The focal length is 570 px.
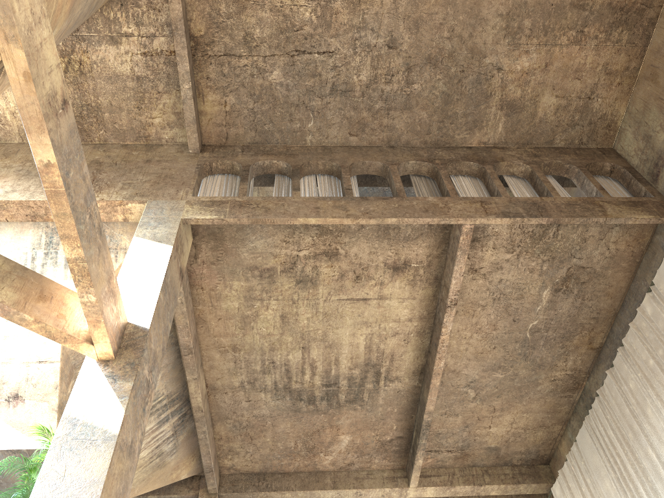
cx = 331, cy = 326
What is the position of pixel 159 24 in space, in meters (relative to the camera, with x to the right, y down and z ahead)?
(-2.84, -4.97, 9.39)

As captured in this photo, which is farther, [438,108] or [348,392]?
[348,392]

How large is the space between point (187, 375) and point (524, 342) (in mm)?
6675

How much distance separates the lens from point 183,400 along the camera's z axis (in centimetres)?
1187

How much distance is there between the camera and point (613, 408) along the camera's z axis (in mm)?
11005

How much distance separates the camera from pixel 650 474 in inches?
393

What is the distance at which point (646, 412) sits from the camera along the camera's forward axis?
9978 mm

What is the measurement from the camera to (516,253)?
1007 centimetres

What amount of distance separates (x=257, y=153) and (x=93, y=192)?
209 inches

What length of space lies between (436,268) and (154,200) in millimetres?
4914

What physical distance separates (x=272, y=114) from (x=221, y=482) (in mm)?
8373

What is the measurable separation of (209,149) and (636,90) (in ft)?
26.0

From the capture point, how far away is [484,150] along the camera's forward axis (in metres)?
10.9

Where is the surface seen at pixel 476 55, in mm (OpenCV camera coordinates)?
(2527, -4740, 9982)

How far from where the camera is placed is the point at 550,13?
961 cm

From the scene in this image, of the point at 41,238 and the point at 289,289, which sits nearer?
the point at 41,238

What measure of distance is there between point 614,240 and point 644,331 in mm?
1689

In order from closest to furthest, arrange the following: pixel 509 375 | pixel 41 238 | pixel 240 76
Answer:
pixel 41 238 < pixel 240 76 < pixel 509 375

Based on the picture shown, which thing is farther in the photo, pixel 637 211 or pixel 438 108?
pixel 438 108

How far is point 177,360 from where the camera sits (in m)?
11.2

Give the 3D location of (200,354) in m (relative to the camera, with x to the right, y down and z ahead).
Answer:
(-2.58, 0.56, 11.21)

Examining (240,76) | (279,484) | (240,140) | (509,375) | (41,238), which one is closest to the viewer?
(41,238)

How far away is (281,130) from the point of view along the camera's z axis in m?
10.6
